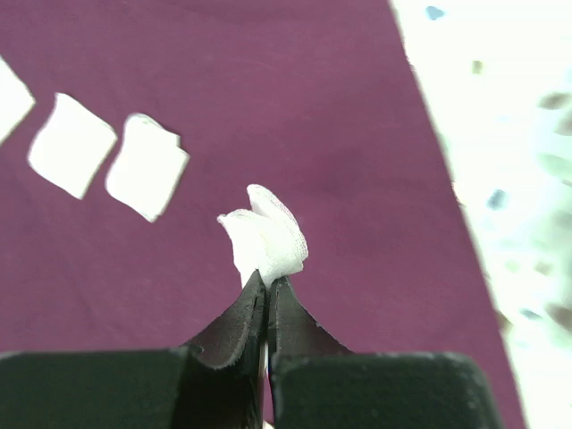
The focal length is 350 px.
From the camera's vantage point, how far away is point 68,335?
32.1cm

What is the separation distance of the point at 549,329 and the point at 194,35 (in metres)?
0.330

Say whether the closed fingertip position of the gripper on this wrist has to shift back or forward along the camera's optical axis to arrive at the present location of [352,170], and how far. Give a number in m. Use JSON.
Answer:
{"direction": "forward", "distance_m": 0.092}

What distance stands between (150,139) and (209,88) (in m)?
0.058

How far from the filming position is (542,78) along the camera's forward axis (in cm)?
21.1

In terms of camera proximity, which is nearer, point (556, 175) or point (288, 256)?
point (288, 256)

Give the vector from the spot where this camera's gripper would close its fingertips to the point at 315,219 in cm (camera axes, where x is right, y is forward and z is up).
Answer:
(2.5, 10.7, 2.3)

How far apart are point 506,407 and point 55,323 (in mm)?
398

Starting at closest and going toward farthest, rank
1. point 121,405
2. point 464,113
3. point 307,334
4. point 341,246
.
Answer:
point 121,405 → point 307,334 → point 464,113 → point 341,246

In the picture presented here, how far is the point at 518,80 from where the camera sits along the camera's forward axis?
21.3 cm

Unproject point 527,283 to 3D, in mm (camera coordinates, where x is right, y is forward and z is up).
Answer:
(172, 251, -48)

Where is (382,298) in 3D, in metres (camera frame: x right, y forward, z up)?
(0.069, 0.267, -0.062)

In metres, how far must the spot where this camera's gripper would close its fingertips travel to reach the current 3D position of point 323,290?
0.132

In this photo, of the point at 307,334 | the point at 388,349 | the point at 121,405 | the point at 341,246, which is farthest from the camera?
the point at 388,349

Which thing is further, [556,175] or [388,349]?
[388,349]

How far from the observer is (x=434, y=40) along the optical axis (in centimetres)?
21.2

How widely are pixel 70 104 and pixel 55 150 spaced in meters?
0.038

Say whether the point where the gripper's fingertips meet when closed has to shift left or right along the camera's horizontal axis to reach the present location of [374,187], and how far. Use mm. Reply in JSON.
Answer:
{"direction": "right", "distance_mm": 65}

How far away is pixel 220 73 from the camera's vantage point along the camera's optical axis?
233 mm

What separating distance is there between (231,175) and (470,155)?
0.164 metres

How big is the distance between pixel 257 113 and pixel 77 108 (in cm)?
13.5

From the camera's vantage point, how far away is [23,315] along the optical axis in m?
0.321

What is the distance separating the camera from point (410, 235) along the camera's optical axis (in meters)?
0.249

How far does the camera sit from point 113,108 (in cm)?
25.0

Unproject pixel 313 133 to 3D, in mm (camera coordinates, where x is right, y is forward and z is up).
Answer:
(15, 237, 57)

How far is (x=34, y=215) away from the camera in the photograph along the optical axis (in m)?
0.286

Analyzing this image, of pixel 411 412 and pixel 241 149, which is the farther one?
pixel 241 149
